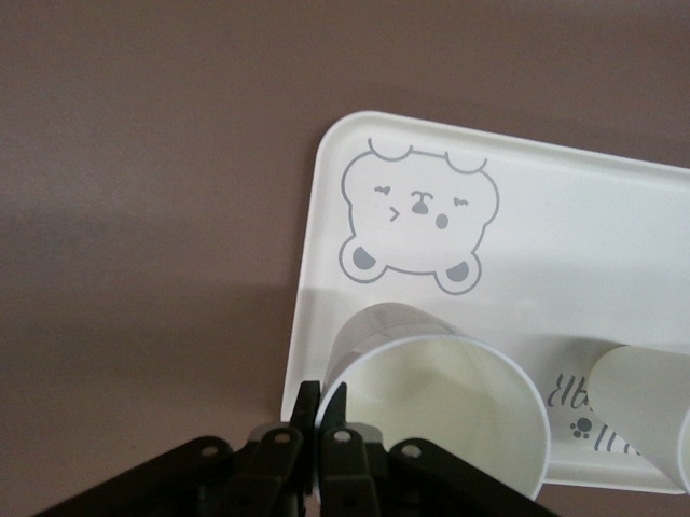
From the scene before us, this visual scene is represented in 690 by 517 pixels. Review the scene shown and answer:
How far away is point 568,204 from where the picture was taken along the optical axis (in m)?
0.28

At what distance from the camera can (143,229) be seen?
9.95 inches

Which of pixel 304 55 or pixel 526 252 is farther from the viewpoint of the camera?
pixel 526 252

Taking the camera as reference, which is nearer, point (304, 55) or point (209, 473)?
point (209, 473)

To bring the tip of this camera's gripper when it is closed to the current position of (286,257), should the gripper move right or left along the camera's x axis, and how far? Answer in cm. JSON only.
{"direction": "left", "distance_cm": 2.9}

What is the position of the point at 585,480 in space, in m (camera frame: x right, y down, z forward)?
(0.163, 0.150, 0.284)

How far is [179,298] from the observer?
0.845 ft

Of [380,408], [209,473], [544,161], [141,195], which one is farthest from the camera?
[544,161]

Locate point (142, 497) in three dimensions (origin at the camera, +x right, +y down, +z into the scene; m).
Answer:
(-0.047, 0.054, 0.095)

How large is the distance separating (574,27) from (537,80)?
43 millimetres

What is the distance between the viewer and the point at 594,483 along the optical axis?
284 mm

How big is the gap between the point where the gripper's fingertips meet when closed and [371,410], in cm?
5.8

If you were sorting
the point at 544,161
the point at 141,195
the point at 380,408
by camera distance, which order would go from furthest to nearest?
1. the point at 544,161
2. the point at 141,195
3. the point at 380,408

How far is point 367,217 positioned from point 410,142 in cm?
5.4

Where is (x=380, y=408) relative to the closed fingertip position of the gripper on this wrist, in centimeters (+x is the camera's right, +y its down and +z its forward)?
(2.7, 1.4, 5.3)

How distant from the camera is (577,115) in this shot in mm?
277

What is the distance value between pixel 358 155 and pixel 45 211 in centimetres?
19.0

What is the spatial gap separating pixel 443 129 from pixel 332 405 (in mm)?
190

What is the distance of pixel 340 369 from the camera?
0.14 metres

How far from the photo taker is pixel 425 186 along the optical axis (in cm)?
26.6

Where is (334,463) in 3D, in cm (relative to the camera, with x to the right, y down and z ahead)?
(-0.4, 5.2, 10.8)

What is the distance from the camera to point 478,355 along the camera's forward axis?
0.19 meters

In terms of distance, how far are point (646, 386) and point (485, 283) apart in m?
0.10

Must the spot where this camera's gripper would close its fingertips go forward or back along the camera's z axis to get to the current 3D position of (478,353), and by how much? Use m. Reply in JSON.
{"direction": "forward", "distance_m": 0.025}

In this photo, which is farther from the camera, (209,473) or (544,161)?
(544,161)

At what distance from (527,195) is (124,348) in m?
0.27

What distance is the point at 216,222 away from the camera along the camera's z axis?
0.26m
